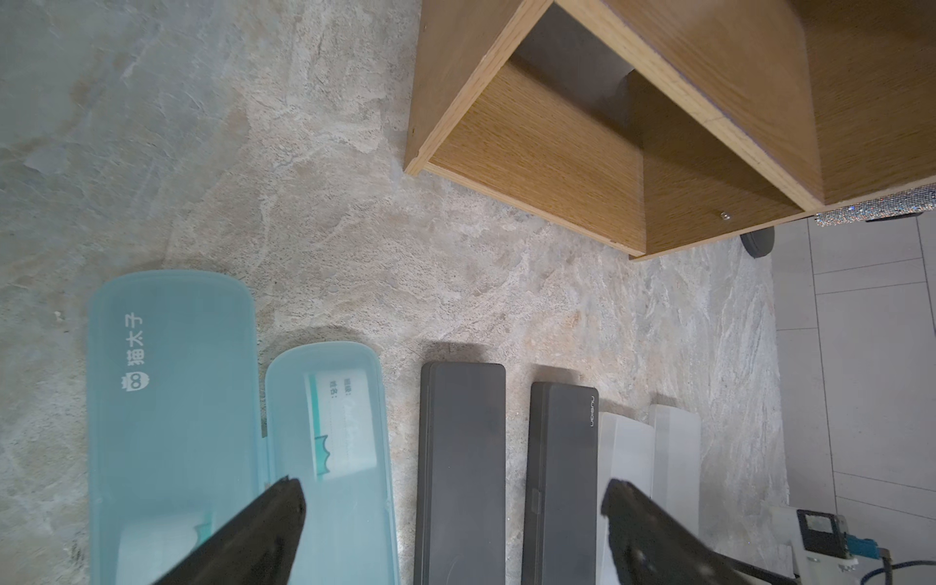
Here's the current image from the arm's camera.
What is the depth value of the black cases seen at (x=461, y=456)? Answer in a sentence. From the lens, the black cases seen at (x=461, y=456) are about 0.247 metres away.
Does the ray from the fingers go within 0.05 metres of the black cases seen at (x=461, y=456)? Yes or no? No.
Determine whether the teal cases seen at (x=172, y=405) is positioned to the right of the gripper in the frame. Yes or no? No.
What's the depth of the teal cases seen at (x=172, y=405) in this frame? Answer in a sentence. The teal cases seen at (x=172, y=405) lie at roughly 0.174 metres from the camera.
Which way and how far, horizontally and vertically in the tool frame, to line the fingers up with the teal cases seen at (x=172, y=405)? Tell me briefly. It's 0.151 metres left and 0.035 metres down.
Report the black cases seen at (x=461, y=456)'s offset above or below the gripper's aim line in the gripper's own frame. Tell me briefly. Move 0.119 metres down.
